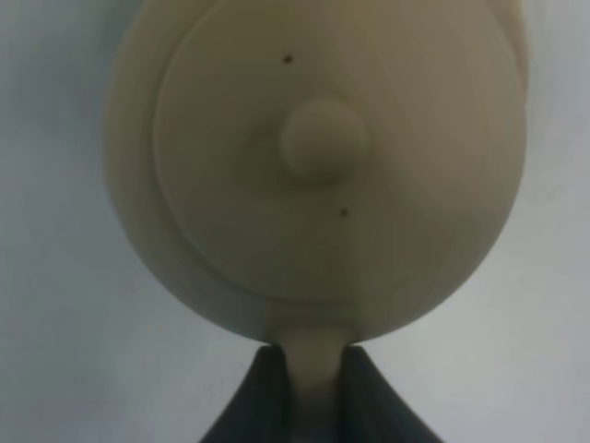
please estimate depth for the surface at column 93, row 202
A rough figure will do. I'd estimate 18 cm.
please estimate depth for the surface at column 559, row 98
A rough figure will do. I'd estimate 16 cm.
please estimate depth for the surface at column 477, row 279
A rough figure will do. I'd estimate 18 cm.
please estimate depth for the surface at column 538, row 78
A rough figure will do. I'd estimate 16 cm.
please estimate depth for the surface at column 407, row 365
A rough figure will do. I'd estimate 19 cm.
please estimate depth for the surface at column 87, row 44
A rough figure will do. I'd estimate 17 cm.
